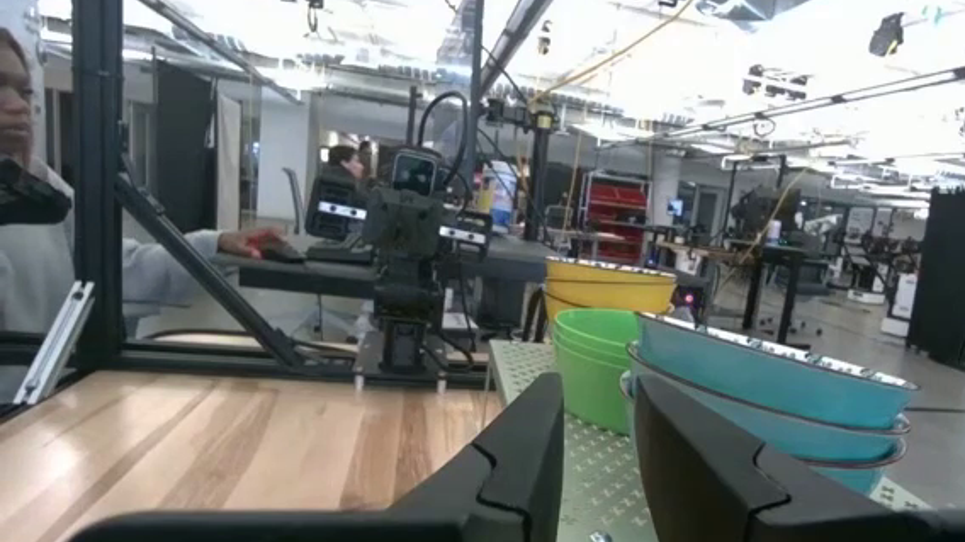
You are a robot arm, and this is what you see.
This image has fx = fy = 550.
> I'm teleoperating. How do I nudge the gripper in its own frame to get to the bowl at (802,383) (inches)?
right 3.5, down 1.8 and forward 3.5
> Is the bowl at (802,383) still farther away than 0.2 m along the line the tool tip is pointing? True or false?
false
